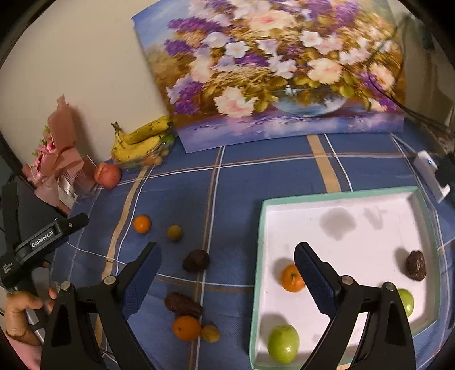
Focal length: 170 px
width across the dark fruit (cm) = 3.3
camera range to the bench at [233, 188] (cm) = 31.1
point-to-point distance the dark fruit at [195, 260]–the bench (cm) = 14.4
